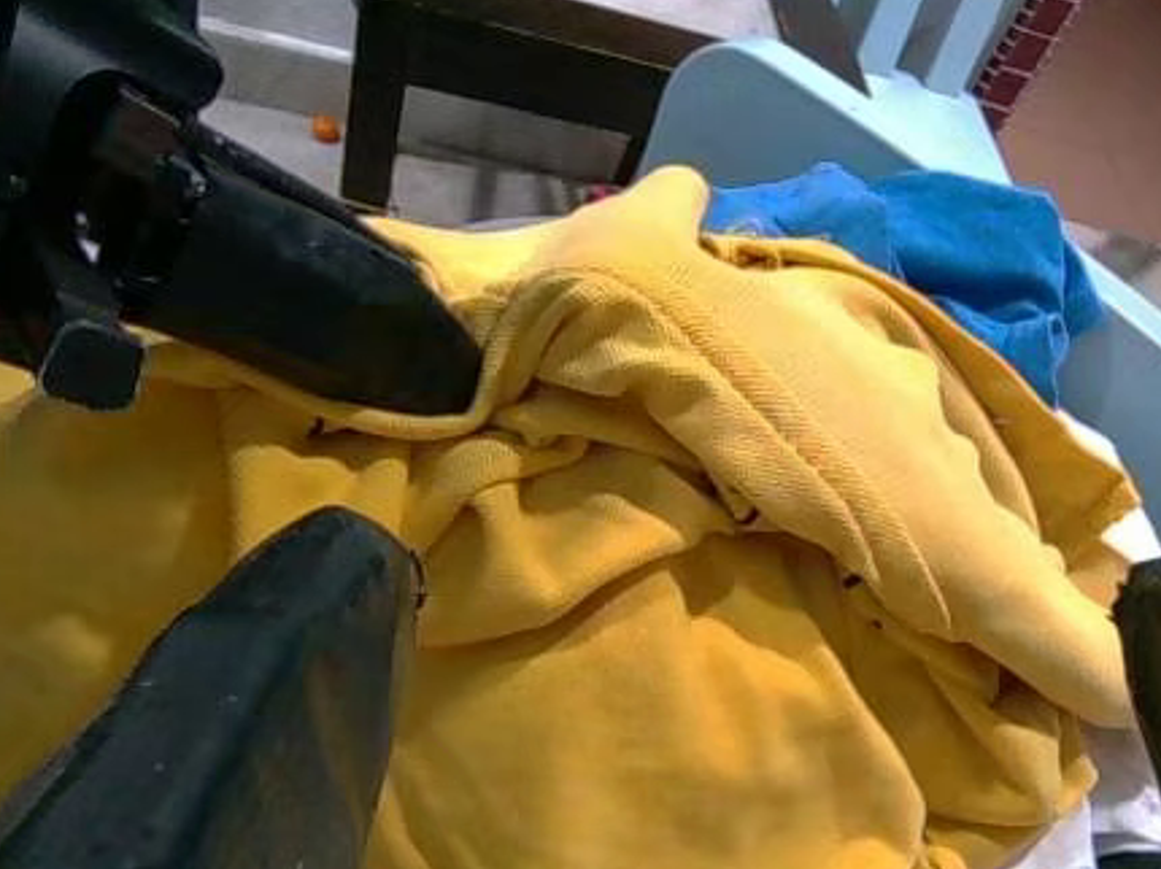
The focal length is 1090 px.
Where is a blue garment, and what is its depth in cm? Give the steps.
Location: (981, 246)
Edges: (802, 174), (1093, 323)
Size in the image = sqrt((1093 - 802)^2 + (323 - 174)^2) = 327 px
True size ≈ 12.3 cm
Depth = focal length * true size / size in the image = 1090 * 12.3 / 327 = 41.0 cm
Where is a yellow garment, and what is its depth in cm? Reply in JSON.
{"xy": [773, 638], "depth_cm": 22.5}
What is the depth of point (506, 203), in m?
1.321
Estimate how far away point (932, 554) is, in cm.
22.9
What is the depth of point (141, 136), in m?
0.164
